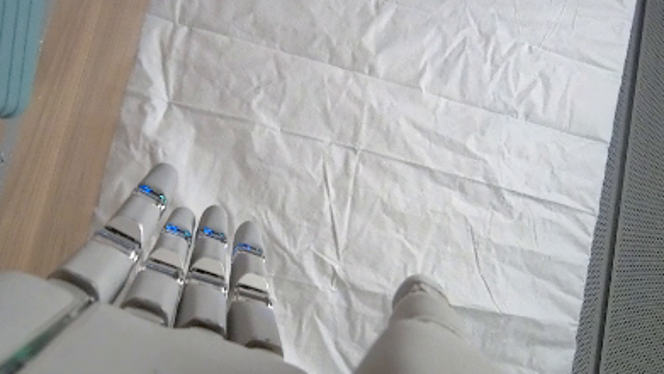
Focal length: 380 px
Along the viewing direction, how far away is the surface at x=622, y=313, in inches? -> 55.6 in
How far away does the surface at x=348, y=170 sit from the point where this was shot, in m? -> 0.616 m
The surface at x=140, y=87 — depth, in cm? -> 51.6 cm
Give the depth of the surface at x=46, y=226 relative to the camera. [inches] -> 12.6 in
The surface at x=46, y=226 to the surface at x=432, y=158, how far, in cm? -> 56.3 cm
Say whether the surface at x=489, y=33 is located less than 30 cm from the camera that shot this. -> no
